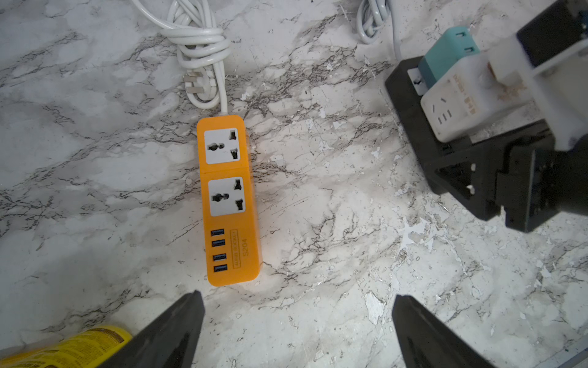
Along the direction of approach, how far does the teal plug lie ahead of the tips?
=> approximately 176 mm
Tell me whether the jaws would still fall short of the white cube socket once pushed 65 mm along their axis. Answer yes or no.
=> yes
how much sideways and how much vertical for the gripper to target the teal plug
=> right: 149 mm, then up: 104 mm
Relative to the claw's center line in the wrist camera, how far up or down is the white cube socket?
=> up: 65 mm
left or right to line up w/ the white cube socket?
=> right
